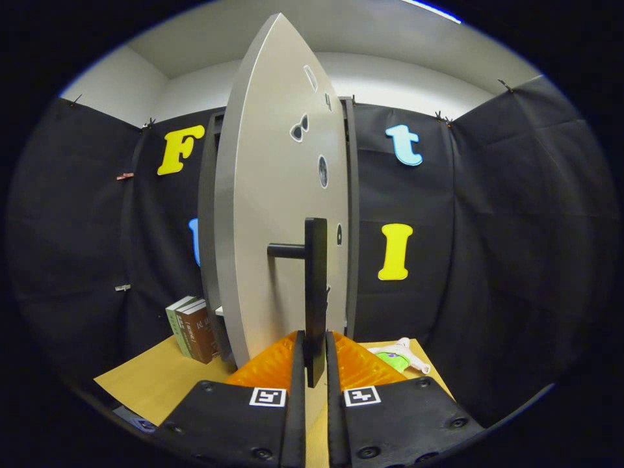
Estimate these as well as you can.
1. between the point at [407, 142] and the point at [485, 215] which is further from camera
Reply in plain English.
That's the point at [407, 142].
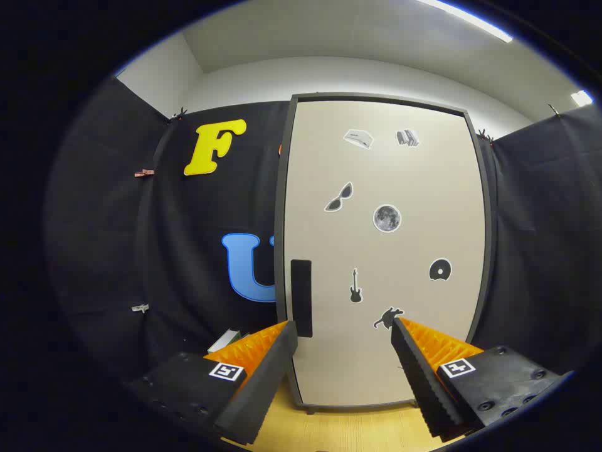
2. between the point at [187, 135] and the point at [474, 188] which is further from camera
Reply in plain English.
That's the point at [187, 135].
